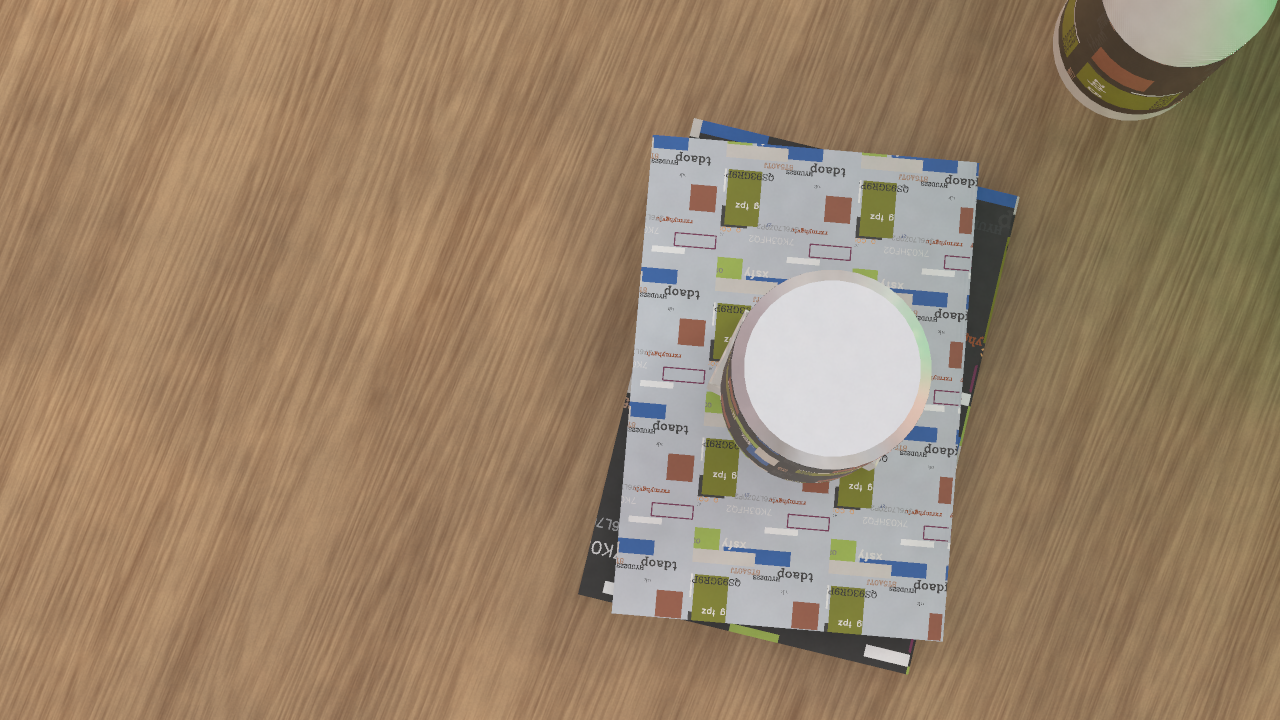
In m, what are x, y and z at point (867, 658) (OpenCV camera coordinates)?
(0.087, 0.114, 1.073)

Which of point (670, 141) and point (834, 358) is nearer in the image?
point (834, 358)

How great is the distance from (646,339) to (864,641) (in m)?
0.142

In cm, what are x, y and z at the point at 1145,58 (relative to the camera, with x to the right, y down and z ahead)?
(18.1, -10.8, 100.4)

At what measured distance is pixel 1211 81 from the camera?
1117 millimetres

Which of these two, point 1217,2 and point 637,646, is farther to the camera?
point 637,646

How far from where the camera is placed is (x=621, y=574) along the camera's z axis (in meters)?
1.067

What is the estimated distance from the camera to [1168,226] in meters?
1.112

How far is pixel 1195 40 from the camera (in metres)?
0.975

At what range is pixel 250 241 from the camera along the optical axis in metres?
1.110

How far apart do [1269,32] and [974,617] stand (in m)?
0.261

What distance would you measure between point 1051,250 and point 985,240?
0.038 metres

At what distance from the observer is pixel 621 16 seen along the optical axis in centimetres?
111.8

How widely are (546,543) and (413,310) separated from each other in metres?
0.106

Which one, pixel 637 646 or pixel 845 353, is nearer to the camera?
pixel 845 353

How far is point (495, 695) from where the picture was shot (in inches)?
43.14

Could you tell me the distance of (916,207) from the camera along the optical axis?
107.9 cm
